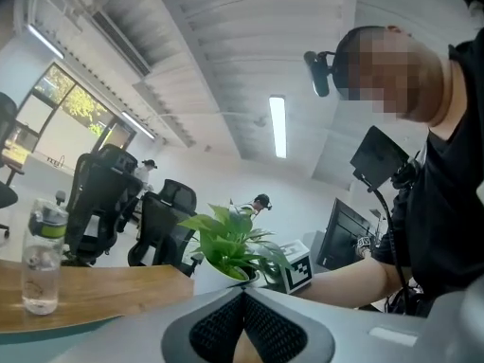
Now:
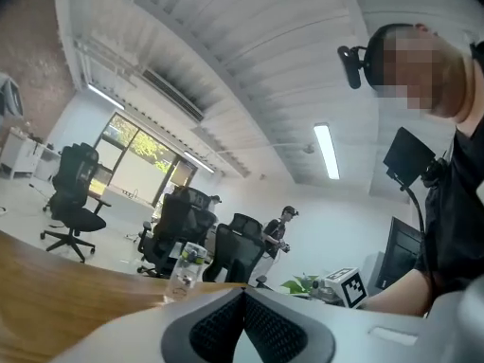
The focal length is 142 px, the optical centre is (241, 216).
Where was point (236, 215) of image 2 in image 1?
[167, 182]
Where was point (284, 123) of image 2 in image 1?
[238, 91]
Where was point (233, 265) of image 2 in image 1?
[163, 243]
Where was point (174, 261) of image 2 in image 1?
[93, 240]
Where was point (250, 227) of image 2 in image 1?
[183, 197]
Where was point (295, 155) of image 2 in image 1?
[245, 128]
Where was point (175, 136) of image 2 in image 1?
[115, 94]
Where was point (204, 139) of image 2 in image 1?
[146, 99]
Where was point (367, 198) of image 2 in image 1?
[309, 181]
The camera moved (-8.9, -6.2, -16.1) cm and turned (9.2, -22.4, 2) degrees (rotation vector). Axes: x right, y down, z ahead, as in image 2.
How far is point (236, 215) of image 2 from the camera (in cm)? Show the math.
In image 1: (167, 182)
Lens distortion: too large to triangulate
Depth by eye ≈ 133.1 cm
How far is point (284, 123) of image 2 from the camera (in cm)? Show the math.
In image 1: (238, 91)
Lens distortion: too large to triangulate
Depth by eye ≈ 214.3 cm
